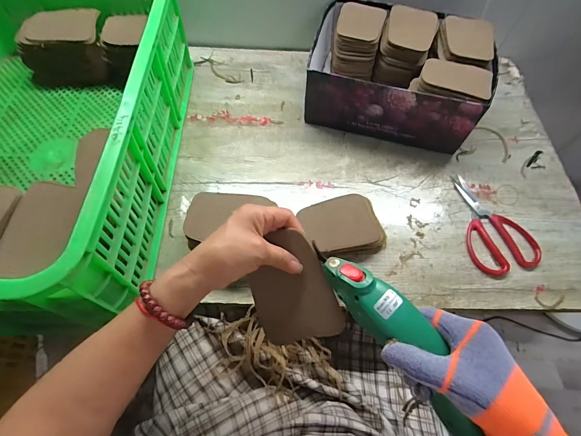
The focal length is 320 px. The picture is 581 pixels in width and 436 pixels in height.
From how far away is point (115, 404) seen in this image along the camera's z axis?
27.2 centimetres

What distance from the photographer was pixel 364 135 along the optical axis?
0.657 metres

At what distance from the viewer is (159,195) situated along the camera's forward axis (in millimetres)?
525

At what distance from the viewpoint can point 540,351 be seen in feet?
3.237

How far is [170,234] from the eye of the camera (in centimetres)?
52.2

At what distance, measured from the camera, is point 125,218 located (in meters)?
0.392

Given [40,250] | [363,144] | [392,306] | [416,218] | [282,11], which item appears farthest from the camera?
[282,11]

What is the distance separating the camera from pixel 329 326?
325 millimetres

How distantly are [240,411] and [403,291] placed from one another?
289mm

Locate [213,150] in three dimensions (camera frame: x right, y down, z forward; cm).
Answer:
(-14.7, -12.9, 61.6)

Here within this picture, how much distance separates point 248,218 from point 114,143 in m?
0.176

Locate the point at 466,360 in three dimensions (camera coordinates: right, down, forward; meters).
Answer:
(0.137, 0.111, 0.250)

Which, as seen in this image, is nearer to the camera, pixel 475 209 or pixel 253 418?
pixel 253 418

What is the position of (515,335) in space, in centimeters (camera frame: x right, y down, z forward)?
(70.3, 36.8, 100.3)

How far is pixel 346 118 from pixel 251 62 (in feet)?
0.995

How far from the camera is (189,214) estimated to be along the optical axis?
468 millimetres

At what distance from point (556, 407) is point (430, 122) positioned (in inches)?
36.76

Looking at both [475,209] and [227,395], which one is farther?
[475,209]

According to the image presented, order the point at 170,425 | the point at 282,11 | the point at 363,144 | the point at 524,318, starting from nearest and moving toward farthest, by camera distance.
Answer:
the point at 170,425 → the point at 363,144 → the point at 282,11 → the point at 524,318

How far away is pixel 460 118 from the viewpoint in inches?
21.90

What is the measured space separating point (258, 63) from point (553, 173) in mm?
663

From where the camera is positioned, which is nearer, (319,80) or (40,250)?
(40,250)

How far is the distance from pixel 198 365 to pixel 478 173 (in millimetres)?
595
